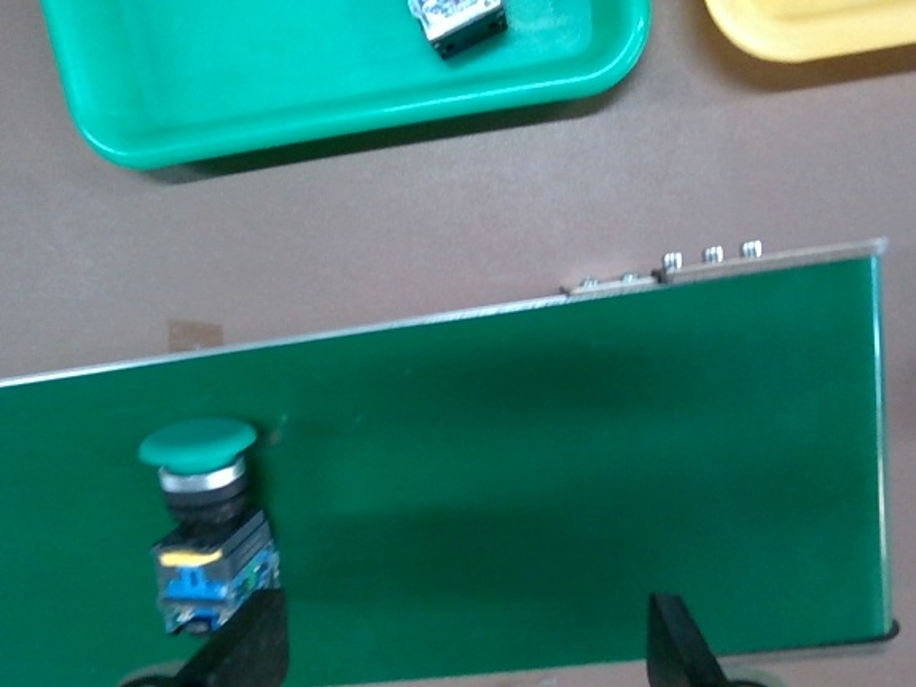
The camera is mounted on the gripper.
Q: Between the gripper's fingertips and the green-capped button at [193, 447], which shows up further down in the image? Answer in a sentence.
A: The gripper's fingertips are further down in the image.
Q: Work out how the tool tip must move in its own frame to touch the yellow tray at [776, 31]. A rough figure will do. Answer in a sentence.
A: Shift 114 millimetres to the right, 187 millimetres up and 94 millimetres forward.
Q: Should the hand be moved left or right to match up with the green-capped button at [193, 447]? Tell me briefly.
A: Left, judging by the image.
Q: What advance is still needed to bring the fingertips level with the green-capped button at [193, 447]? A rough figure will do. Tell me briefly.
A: Estimated 73 millimetres.
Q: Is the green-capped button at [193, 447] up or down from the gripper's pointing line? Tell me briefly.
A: Move the gripper up.
